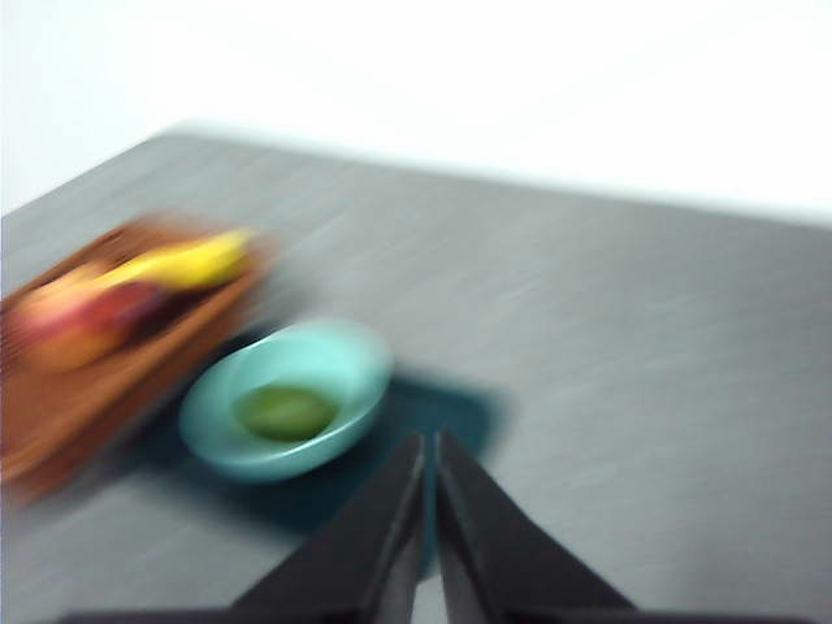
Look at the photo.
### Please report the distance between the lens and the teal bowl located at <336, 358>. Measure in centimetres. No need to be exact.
46 cm

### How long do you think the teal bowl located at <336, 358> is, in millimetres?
175 mm

